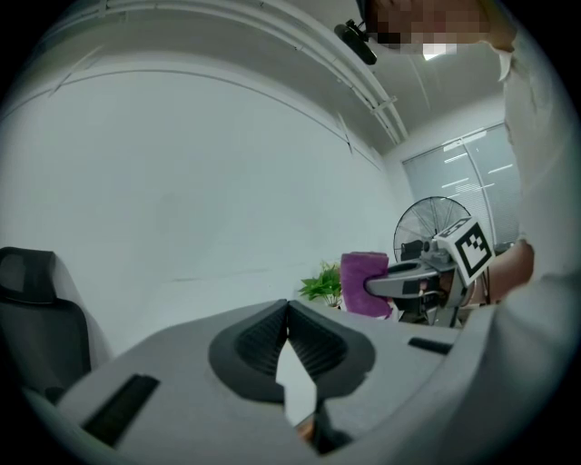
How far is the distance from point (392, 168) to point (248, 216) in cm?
259.3

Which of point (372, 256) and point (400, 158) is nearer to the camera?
point (372, 256)

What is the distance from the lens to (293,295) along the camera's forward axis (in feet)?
1.816

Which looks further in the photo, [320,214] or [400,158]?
[400,158]

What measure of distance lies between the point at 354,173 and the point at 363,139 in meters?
1.149

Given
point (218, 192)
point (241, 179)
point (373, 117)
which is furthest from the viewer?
point (373, 117)

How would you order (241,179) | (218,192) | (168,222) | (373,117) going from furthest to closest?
(373,117) > (241,179) > (218,192) > (168,222)

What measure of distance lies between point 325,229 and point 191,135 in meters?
0.775

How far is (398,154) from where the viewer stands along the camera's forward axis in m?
1.798

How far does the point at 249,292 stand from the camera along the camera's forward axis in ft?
1.487

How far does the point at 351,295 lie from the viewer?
0.621 feet

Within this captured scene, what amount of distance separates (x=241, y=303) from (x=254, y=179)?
48.8 centimetres

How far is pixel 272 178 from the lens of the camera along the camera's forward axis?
60.2cm

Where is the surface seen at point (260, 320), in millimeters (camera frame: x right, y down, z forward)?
(-19, 53, 73)

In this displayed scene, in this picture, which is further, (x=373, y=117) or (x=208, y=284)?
(x=373, y=117)

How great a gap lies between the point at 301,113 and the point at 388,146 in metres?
2.060

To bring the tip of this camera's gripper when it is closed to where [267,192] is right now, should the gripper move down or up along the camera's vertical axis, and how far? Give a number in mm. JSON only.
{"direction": "up", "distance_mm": 226}

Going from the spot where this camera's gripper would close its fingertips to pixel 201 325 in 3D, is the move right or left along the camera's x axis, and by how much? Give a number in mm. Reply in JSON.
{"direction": "left", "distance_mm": 57}

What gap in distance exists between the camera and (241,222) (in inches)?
19.11

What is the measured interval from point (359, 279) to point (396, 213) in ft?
7.340

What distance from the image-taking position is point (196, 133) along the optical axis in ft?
1.389

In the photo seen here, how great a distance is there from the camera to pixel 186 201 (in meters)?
0.386

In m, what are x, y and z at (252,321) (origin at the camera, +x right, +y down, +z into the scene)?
(-0.023, 0.052, 0.071)

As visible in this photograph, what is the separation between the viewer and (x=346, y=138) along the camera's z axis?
4.046 ft

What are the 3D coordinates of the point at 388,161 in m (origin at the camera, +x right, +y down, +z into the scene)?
(1.706, -1.266, 1.953)

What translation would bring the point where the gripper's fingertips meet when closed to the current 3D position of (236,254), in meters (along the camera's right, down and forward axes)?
(-0.197, 0.022, 0.344)

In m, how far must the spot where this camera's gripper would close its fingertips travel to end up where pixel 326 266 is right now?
0.540
